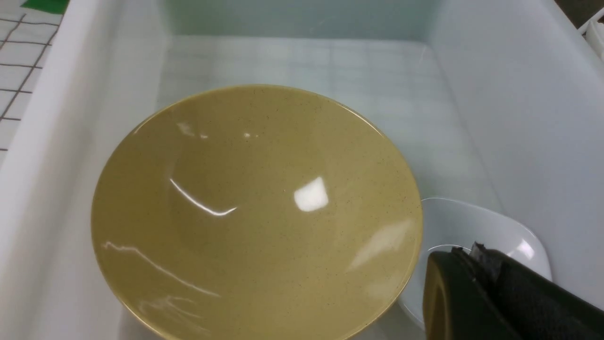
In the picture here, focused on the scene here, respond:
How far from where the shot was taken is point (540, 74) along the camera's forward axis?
0.365 meters

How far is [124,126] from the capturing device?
361 mm

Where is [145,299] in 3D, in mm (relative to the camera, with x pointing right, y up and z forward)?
(-94, -74, 255)

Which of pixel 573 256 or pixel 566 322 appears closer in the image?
pixel 566 322

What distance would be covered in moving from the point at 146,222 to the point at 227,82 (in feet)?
0.764

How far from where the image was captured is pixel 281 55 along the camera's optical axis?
0.530 metres

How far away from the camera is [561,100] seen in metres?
0.343

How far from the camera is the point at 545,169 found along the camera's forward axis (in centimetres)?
36.0

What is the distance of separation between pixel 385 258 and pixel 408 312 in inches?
2.47

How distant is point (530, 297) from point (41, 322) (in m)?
0.230

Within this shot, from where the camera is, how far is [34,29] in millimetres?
542

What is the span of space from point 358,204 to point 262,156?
0.096m

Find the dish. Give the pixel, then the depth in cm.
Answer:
(476, 227), 38.2 cm

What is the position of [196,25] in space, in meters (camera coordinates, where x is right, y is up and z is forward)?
(-0.132, 0.186, 0.529)

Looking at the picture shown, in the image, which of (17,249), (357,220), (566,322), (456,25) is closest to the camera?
(566,322)

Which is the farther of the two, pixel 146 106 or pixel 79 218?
pixel 146 106

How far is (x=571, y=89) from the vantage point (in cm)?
33.2

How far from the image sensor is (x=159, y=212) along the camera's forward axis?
0.323 meters
